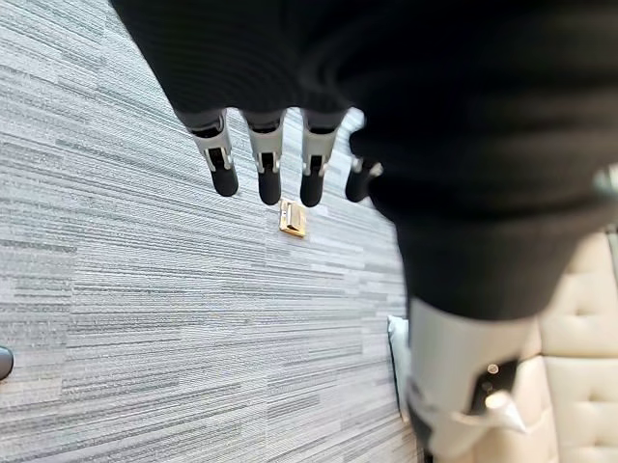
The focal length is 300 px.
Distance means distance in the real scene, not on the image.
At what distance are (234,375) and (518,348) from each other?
0.776 meters

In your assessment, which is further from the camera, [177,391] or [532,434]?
[532,434]

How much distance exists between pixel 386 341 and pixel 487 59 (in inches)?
50.68

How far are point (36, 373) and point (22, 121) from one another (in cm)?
41.7

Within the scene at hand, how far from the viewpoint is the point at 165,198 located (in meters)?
0.665

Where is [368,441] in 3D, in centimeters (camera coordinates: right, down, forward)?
(19.4, 69.1, 109.2)

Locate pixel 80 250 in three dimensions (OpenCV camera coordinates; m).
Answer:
(-0.419, 0.002, 0.548)

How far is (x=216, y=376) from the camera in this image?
712 mm

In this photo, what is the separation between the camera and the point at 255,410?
30.57 inches

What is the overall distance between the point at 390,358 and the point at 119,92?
3.981 feet

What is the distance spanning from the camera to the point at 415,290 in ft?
0.228

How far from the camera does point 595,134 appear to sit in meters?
0.047

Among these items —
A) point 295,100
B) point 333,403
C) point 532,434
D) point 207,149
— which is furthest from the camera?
point 532,434

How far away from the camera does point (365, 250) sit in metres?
1.185

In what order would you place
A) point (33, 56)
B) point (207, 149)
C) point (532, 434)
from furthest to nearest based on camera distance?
point (532, 434) > point (33, 56) > point (207, 149)

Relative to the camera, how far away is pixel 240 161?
81.7 cm

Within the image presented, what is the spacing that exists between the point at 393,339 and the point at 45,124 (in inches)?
49.02

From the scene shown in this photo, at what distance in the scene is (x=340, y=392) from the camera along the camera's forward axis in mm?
1008

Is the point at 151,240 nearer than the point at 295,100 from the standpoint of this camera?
No

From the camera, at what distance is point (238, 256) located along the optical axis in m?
0.785

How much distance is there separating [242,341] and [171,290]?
0.224 meters

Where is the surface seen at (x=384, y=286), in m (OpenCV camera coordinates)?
(0.293, 0.159, 1.262)

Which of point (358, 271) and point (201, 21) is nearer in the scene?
point (201, 21)
